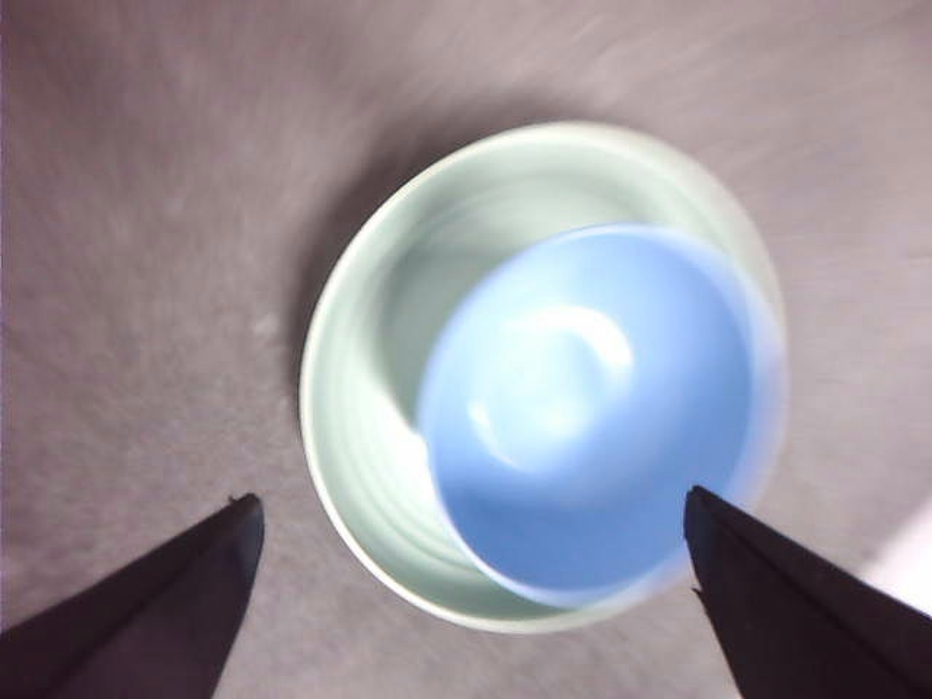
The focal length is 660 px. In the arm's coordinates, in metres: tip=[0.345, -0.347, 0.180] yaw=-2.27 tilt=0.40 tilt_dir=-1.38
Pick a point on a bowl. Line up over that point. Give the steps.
Bowl: pixel (584, 407)
Going straight down, the gripper lands at: (386, 404)
Offset right in the picture ≈ 0.088 m
Offset up in the picture ≈ -0.005 m
Picture right, in the arm's axes = (cos(yaw), sin(yaw)) = (cos(-2.27), sin(-2.27)) = (-0.644, -0.765)
Picture up, in the arm's axes = (-sin(yaw), cos(yaw)) = (0.765, -0.644)
Move = offset right × picture right + offset up × picture up = 0.088 × (-0.644, -0.765) + (-0.005) × (0.765, -0.644) = (-0.060, -0.064) m
Goal = tip + move = (0.345, -0.347) + (-0.060, -0.064) = (0.285, -0.411) m
Distance to move = √((-0.060)² + (-0.064)²) = 0.088 m
Lined up already (within 0.02 m)? 0.088 ≥ 0.02, so no
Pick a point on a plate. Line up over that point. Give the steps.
Plate: pixel (370, 341)
Going straight down, the gripper lands at: (386, 404)
Offset right in the picture ≈ -0.006 m
Offset up in the picture ≈ 0.026 m
Picture right, in the arm's axes = (cos(yaw), sin(yaw)) = (cos(-2.27), sin(-2.27)) = (-0.644, -0.765)
Picture up, in the arm's axes = (-sin(yaw), cos(yaw)) = (0.765, -0.644)
Move = offset right × picture right + offset up × picture up = -0.006 × (-0.644, -0.765) + 0.026 × (0.765, -0.644) = (0.024, -0.012) m
Goal = tip + move = (0.345, -0.347) + (0.024, -0.012) = (0.369, -0.359) m
Distance to move = √(0.024² + (-0.012)²) = 0.027 m
Lined up already (within 0.02 m)? 0.027 ≥ 0.02, so no
